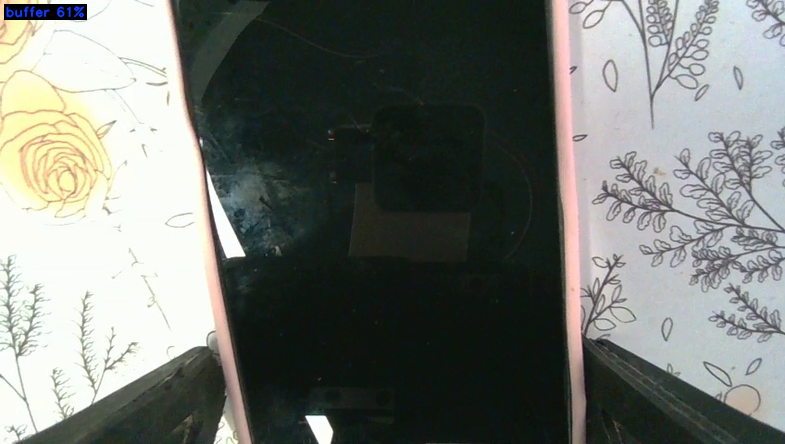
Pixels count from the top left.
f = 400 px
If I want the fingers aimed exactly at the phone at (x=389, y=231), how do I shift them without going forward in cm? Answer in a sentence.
Aiming the tool tip at the phone at (x=389, y=231) without moving forward requires 0.3cm to the left and 3.2cm up.
